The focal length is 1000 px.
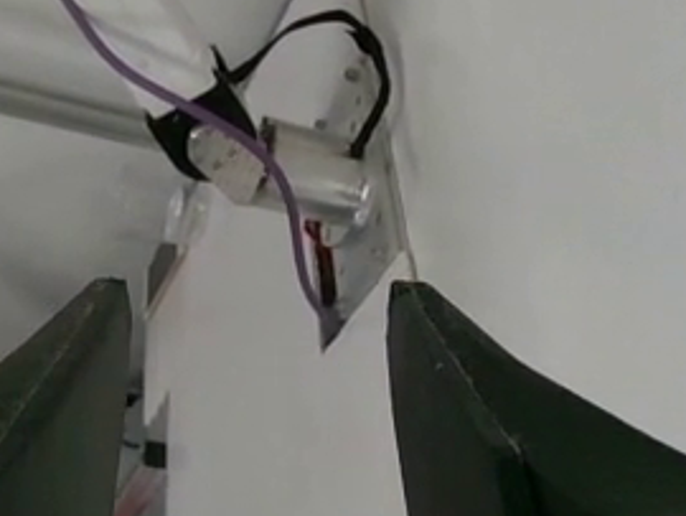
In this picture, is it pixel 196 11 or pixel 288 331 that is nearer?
pixel 288 331

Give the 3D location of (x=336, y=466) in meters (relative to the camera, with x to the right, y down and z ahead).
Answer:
(-0.006, 0.139, 0.695)

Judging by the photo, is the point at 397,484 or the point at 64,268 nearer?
the point at 397,484

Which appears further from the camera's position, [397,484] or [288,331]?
[288,331]

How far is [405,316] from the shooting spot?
0.133m

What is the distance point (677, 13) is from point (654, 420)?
0.182 m

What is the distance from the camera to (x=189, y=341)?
3.629 ft

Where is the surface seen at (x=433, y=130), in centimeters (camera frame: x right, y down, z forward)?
(5.9, -8.5, 66.3)

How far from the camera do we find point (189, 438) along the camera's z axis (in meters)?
1.033

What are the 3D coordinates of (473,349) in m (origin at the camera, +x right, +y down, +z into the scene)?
(0.014, 0.010, 0.115)

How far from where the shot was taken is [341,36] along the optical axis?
33.15 inches

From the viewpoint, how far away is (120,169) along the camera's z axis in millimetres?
1182

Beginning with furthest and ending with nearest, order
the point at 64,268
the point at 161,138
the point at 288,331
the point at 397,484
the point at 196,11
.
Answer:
the point at 64,268 > the point at 196,11 > the point at 288,331 > the point at 161,138 > the point at 397,484

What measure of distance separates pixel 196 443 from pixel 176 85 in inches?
18.53

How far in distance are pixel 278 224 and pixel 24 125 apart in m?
0.393

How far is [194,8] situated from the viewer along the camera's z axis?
1041mm

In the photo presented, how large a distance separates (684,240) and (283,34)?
1.930ft

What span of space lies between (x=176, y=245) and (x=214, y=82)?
0.571 m

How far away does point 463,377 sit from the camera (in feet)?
0.343

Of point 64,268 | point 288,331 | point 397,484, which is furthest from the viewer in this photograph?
point 64,268

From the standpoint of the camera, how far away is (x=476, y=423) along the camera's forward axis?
9.3cm

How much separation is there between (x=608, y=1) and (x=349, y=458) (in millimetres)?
340

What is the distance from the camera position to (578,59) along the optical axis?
52.6cm
